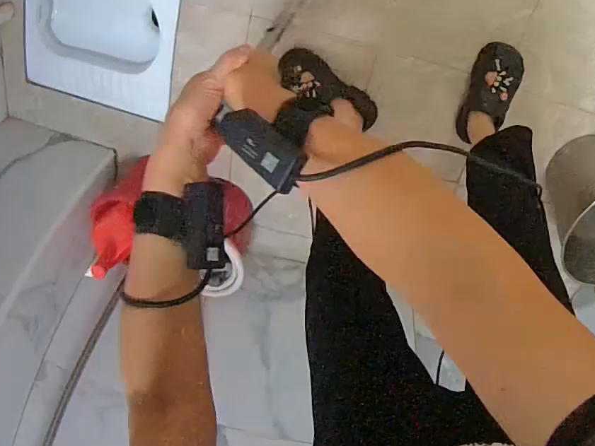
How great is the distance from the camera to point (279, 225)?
1267mm

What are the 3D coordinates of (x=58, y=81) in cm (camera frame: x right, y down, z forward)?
(-74.9, -35.9, 111.4)

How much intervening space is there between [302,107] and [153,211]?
15.6 cm

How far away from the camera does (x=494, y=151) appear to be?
0.699 m

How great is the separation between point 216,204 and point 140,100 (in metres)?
0.866

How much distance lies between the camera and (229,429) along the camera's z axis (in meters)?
0.916

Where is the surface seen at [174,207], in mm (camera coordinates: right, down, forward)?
(-106, -10, 361)

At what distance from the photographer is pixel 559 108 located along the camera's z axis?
0.867 m

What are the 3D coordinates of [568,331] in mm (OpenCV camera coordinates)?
(143, 66, 203)

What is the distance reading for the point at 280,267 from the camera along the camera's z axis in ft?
4.253

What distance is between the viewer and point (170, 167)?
1.212 ft

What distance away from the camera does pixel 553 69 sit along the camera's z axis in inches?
31.71

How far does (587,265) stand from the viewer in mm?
883

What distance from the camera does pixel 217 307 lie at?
3.907 feet
